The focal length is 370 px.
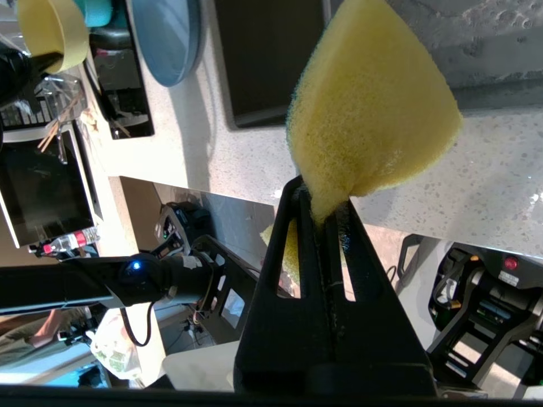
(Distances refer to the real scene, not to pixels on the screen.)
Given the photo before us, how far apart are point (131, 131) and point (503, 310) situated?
3.329ft

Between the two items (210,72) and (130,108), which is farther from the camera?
(130,108)

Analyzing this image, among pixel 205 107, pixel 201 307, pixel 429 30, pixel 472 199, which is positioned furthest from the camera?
pixel 201 307

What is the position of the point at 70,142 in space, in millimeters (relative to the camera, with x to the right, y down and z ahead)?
(-692, -209, 1261)

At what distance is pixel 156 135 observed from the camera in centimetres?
74.3

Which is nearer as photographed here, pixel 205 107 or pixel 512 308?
pixel 205 107

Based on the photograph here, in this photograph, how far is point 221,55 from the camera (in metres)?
0.508

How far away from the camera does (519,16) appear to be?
379 mm

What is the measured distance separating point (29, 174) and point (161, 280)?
934 millimetres

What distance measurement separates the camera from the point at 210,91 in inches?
21.15

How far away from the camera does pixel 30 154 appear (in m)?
1.231

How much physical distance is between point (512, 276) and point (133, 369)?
1.553m

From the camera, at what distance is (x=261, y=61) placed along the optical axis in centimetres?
54.1

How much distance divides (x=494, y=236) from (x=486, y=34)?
0.278m

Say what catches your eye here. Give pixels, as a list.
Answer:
- sponge (369, 112)

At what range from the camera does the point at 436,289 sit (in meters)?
1.040

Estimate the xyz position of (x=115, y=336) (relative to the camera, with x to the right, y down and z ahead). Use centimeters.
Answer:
(-66.6, 56.8, 155.4)

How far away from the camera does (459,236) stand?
28.3cm
